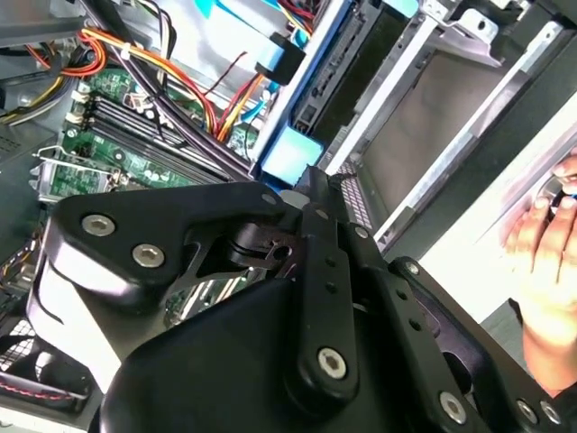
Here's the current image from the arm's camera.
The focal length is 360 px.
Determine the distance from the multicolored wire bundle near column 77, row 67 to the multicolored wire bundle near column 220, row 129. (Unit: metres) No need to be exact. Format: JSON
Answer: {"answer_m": 0.12}
